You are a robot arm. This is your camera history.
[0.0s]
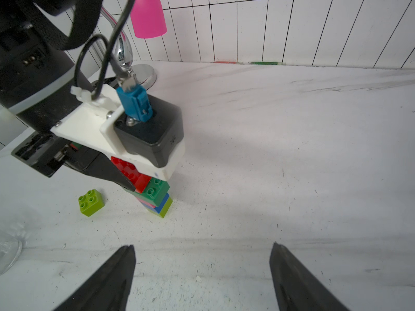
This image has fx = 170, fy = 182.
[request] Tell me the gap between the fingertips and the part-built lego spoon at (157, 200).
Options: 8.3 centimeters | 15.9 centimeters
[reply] 15.9 centimeters
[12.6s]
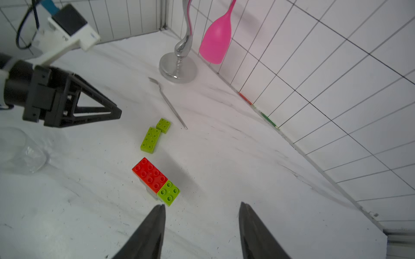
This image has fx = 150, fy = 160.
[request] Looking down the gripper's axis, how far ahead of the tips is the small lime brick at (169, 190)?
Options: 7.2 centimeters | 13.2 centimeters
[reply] 13.2 centimeters
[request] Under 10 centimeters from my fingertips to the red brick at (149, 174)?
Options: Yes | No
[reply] No
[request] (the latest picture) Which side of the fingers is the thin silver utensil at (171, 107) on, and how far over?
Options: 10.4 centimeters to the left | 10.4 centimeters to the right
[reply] 10.4 centimeters to the left
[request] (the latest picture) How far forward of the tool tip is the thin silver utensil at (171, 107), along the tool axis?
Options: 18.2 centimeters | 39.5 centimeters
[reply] 39.5 centimeters
